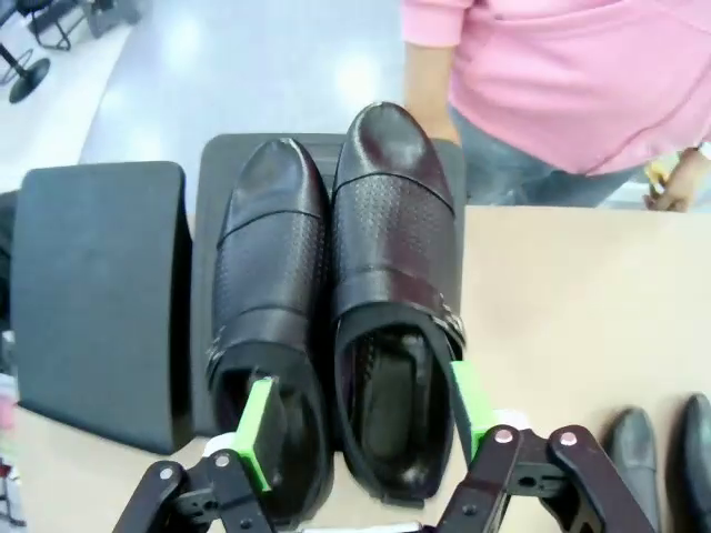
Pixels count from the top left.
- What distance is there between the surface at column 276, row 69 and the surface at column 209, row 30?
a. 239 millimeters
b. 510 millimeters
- b.
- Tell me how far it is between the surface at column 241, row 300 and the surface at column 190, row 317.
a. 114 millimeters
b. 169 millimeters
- a.
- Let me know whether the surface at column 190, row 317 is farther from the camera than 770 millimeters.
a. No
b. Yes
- a.
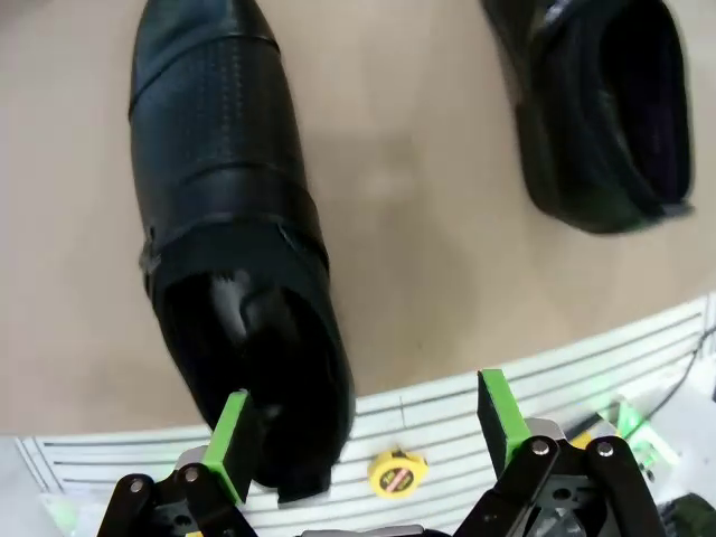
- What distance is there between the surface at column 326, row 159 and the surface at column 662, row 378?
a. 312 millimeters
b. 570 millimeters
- b.
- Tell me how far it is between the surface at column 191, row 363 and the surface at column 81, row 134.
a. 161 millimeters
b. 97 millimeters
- a.
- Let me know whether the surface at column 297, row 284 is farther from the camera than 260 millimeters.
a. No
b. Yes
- a.
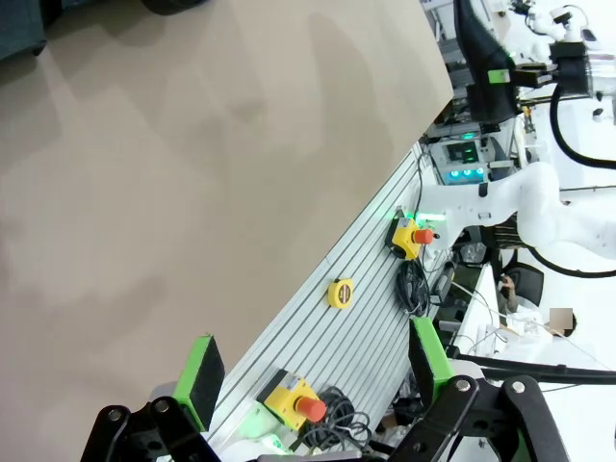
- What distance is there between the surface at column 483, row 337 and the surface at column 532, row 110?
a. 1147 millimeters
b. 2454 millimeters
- b.
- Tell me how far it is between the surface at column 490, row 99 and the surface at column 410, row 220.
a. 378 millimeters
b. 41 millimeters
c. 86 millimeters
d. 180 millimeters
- a.
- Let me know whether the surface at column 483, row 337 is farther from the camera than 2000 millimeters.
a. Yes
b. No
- b.
